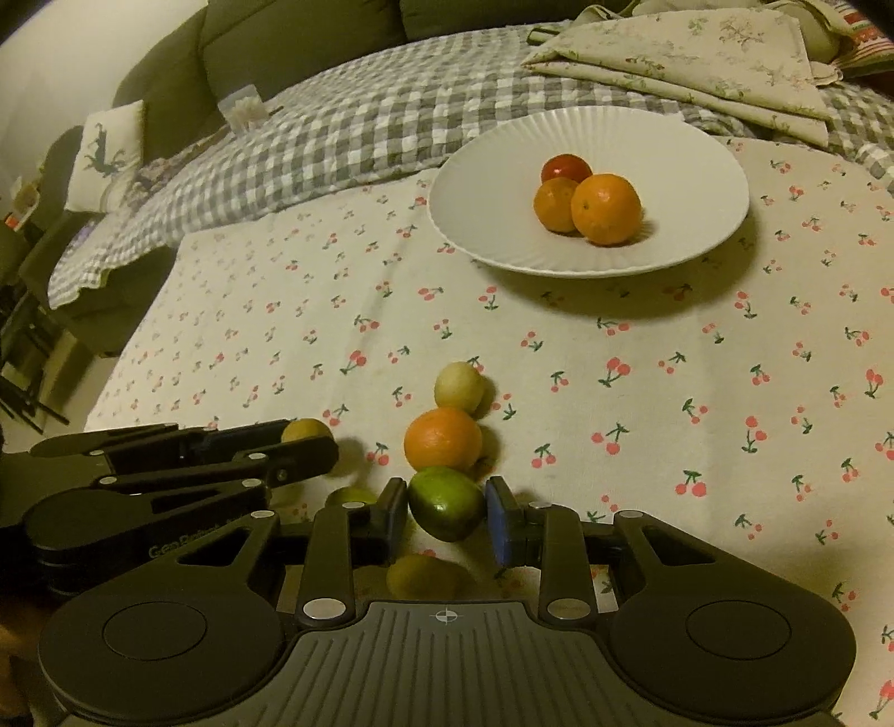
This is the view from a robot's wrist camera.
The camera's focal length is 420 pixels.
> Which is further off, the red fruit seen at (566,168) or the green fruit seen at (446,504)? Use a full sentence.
Out of the red fruit seen at (566,168) and the green fruit seen at (446,504), the one further from the camera is the red fruit.
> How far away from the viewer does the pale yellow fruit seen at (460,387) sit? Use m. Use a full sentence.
Along the camera's viewing axis, the pale yellow fruit seen at (460,387) is 0.198 metres out.
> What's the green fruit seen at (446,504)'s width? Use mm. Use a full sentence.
The width across the green fruit seen at (446,504) works out to 28 millimetres.
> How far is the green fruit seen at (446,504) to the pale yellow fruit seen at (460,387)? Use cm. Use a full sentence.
Going straight from the green fruit seen at (446,504) to the pale yellow fruit seen at (460,387) covers 7.8 centimetres.
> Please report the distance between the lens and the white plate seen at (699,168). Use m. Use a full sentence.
The white plate seen at (699,168) appears at a camera distance of 0.215 metres.
